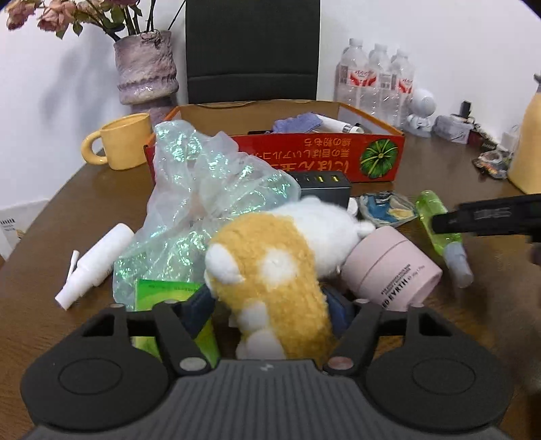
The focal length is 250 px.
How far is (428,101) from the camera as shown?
1.925 feet

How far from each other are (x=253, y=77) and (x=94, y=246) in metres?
0.419

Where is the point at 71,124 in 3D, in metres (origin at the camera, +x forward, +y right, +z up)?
(0.504, -0.551, 0.291)

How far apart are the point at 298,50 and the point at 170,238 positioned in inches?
17.29

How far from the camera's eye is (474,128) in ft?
2.000

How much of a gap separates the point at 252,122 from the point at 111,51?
42.9 centimetres

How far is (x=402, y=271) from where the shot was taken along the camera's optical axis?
15.9cm

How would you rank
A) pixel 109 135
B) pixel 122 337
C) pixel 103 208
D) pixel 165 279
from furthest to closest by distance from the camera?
1. pixel 109 135
2. pixel 103 208
3. pixel 165 279
4. pixel 122 337

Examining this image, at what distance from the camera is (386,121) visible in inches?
22.76

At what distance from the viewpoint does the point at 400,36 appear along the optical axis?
467mm

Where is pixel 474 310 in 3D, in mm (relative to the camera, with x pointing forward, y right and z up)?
(186, 213, -85)

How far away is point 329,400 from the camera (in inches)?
1.80

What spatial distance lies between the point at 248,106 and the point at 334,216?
367 millimetres

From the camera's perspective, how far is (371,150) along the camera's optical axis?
0.313 m

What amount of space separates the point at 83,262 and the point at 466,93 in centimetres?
103.2

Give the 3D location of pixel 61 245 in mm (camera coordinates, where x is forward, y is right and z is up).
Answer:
(214, -233, -20)

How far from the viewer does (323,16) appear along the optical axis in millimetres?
439

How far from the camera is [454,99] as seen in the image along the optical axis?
1.894 ft

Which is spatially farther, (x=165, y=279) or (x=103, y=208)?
(x=103, y=208)

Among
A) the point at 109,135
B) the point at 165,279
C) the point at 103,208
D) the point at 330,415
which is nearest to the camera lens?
the point at 330,415

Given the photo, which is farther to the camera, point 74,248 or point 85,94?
point 85,94

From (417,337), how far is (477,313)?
0.688 feet

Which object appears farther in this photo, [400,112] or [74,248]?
[400,112]
